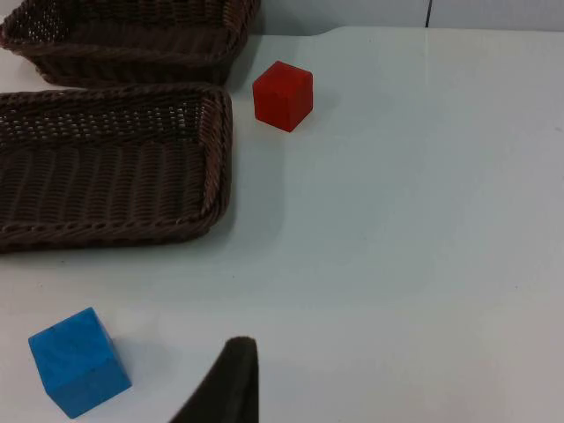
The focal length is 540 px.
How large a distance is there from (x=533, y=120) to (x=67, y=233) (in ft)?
1.592

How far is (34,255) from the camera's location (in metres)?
0.498

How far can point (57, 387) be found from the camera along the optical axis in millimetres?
363

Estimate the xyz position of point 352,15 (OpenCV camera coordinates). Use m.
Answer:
(0.095, -0.282, 0.720)

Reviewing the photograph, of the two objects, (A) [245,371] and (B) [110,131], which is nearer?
(A) [245,371]

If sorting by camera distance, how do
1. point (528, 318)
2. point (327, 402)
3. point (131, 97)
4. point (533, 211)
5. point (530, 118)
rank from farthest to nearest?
point (530, 118), point (131, 97), point (533, 211), point (528, 318), point (327, 402)

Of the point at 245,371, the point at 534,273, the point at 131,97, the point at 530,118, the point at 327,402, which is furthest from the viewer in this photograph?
the point at 530,118

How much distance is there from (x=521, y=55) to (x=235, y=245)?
0.441 meters

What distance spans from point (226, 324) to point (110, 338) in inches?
3.66

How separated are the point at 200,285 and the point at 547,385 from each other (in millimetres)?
281

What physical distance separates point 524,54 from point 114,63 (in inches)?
19.33

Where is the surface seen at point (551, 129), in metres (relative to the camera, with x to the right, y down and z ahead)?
(0.287, -0.104, 0.576)

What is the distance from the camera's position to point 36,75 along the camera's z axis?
0.687m

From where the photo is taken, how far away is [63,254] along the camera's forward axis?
497 mm

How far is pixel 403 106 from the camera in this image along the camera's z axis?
2.015 ft

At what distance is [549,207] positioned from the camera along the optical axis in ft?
1.657

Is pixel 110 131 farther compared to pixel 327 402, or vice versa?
pixel 110 131

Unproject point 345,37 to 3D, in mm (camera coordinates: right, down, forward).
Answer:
(86, -250, 713)

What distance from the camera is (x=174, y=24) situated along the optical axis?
723mm

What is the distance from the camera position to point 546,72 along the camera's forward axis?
2.106 feet

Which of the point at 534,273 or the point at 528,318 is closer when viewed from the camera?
the point at 528,318

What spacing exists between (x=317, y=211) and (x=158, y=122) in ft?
0.638

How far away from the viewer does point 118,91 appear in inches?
21.63
